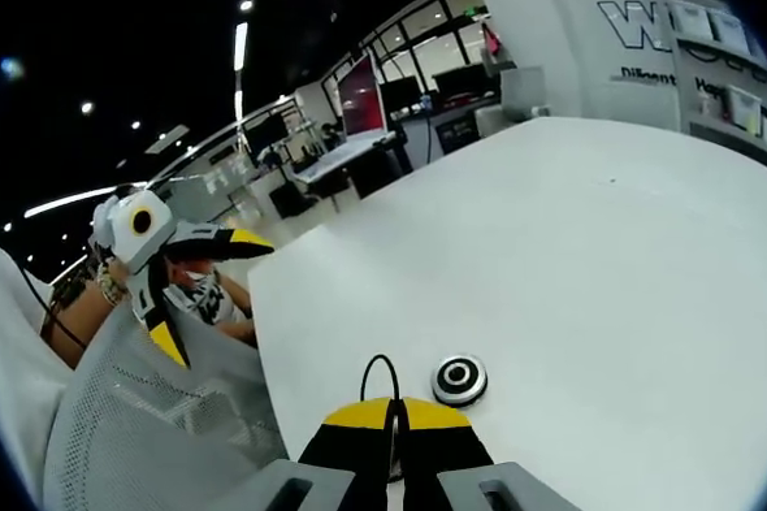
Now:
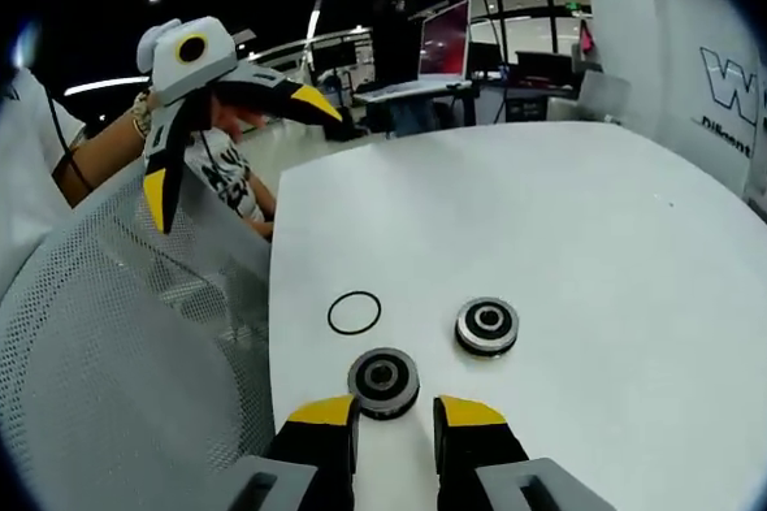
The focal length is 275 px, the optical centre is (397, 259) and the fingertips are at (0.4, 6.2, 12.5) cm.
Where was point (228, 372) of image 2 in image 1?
[251, 467]
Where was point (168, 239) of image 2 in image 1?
[165, 373]
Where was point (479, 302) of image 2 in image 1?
[445, 362]
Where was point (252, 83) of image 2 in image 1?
[193, 239]
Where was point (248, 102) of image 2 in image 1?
[195, 254]
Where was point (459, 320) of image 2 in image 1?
[433, 383]
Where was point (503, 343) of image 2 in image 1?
[476, 390]
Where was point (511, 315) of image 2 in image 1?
[476, 364]
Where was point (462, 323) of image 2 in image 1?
[436, 385]
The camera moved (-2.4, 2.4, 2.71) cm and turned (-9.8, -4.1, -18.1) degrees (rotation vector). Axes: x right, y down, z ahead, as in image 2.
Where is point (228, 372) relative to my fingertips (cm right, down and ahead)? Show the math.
Match in image 1: (251, 467)
Lens distortion: too large to triangulate
Estimated depth ~ 16.5 cm
Right of the camera ~ -12.7 cm
Down from the camera ~ 8.5 cm
From the fingertips = (right, down, depth) - fingertips = (-12.7, 8.5, 16.5) - (0.4, 6.2, 12.5) = (-13.1, 2.3, 4.0) cm
Is that point where the fingertips would close? no
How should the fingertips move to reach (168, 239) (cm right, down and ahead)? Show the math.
Match in image 1: (165, 373)
Lens distortion: too large to triangulate
Estimated depth ~ 17.5 cm
Right of the camera ~ -19.6 cm
Down from the camera ~ -1.7 cm
From the fingertips = (right, down, depth) - fingertips = (-19.6, -1.7, 17.5) - (0.4, 6.2, 12.5) = (-20.0, -7.9, 5.0) cm
Is that point where the fingertips would close? no
